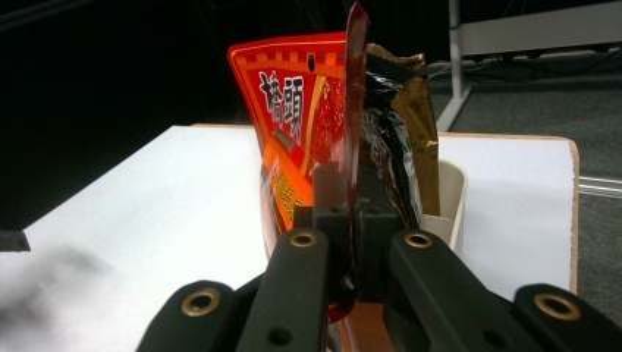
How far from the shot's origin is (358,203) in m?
0.09

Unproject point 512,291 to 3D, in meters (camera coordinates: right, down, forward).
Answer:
(0.163, 0.093, 0.254)

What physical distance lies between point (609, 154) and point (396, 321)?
59.34 inches

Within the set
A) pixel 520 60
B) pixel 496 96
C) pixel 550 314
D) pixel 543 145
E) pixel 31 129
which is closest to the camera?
pixel 550 314

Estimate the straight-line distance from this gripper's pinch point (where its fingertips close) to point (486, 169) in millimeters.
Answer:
316

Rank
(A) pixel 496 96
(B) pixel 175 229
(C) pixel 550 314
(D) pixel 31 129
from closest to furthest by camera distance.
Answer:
(C) pixel 550 314 < (B) pixel 175 229 < (D) pixel 31 129 < (A) pixel 496 96

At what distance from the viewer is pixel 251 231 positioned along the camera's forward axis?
403 millimetres

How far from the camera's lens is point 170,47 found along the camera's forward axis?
145.6cm

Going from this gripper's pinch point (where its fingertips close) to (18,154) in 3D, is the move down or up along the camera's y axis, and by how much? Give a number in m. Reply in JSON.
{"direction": "up", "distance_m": 0.073}

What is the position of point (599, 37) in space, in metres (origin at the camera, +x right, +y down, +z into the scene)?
(1.149, -0.550, 1.264)

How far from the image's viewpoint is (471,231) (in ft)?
1.01

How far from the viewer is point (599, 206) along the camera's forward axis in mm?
988

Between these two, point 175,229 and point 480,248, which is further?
point 175,229

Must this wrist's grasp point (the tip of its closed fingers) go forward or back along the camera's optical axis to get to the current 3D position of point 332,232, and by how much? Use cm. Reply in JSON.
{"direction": "back", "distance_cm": 3.3}

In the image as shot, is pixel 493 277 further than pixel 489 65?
No

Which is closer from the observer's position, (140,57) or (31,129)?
(31,129)

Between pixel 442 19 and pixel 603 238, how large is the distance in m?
1.52

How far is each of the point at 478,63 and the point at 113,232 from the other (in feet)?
6.88

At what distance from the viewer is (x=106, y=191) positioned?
62.4cm

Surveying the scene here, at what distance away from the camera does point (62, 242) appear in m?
0.52

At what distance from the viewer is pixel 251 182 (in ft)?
1.61

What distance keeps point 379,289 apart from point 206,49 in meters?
1.74

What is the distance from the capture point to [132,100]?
1.32 metres

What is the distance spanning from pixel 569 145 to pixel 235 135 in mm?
533

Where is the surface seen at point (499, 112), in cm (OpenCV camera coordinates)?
(91.7, -30.8, 153.7)

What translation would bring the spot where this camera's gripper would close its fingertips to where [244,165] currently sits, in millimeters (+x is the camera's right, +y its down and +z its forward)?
(-121, -25, 432)

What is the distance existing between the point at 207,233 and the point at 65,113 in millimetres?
1049
